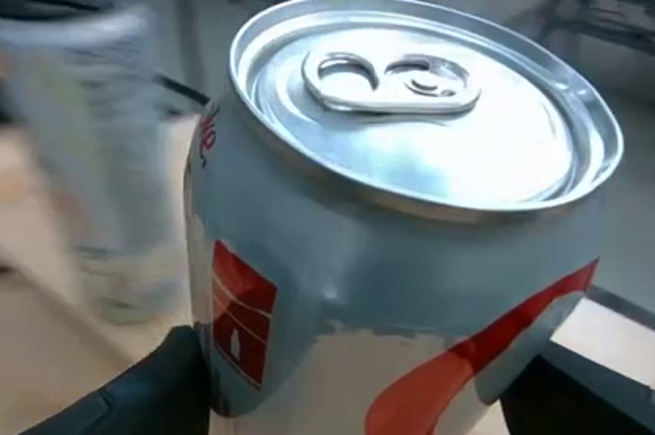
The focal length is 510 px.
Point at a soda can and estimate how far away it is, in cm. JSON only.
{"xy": [409, 144], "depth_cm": 6.5}
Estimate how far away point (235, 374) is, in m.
0.08
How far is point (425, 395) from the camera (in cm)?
7.2
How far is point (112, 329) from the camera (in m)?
0.27
